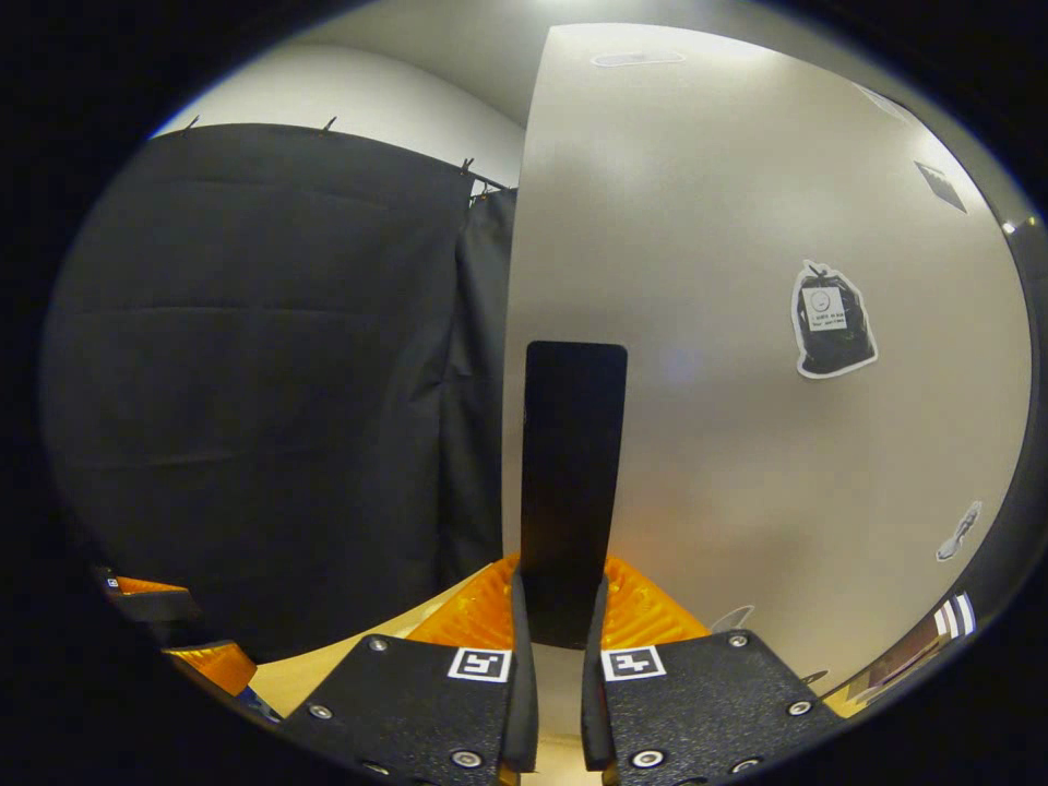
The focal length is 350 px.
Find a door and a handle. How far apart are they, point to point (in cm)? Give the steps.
Door: at (729, 272), depth ≈ 14.3 cm
Handle: at (571, 436), depth ≈ 11.9 cm
Offset in the image plane ≈ 11.5 cm
Depth offset = 14.3 - 11.9 = 2.4 cm
Distance = sqrt(offset in the image plane^2 + depth offset^2) = sqrt(11.5^2 + 2.4^2) = 11.7 cm
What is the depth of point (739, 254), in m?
0.14
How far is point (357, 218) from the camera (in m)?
0.58
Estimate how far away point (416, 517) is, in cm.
86.5
